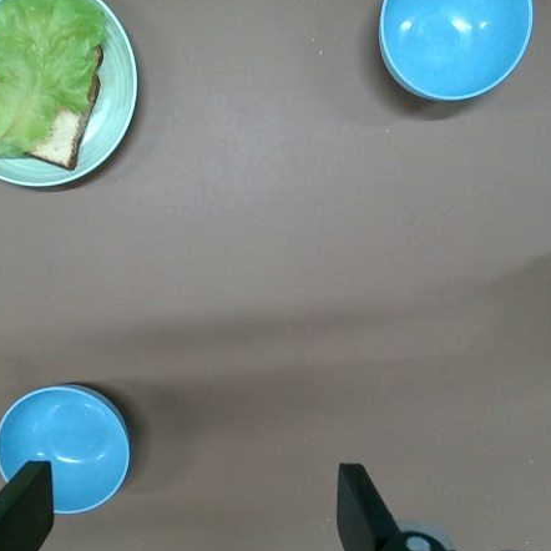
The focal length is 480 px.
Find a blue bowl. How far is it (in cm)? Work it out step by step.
Position in the image: (69, 441)
Edges: (9, 409), (122, 481)
Span in the image = √((122 - 9)² + (481 - 409)²) = 134 px
True span ≈ 13.6 cm
Depth = focal length × true span / span in the image = 480 × 13.6 / 134 = 48.7 cm
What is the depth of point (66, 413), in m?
0.523
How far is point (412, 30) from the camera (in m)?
0.465
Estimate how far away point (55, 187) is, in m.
0.503
